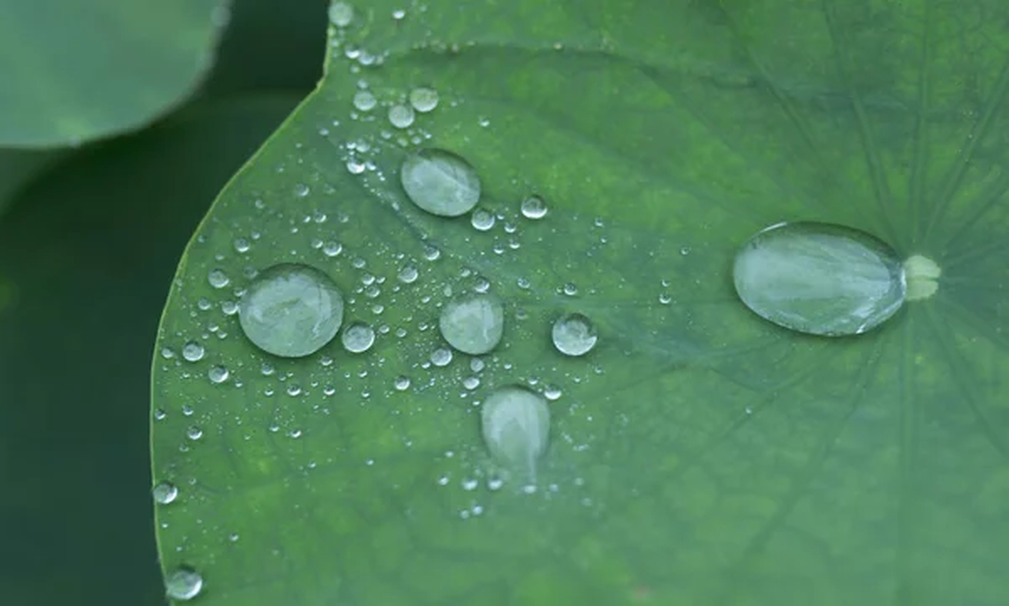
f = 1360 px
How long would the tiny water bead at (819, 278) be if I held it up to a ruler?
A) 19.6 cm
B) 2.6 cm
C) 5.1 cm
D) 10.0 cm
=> B) 2.6 cm
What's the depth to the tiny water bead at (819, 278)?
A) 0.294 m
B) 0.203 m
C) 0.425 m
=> B) 0.203 m
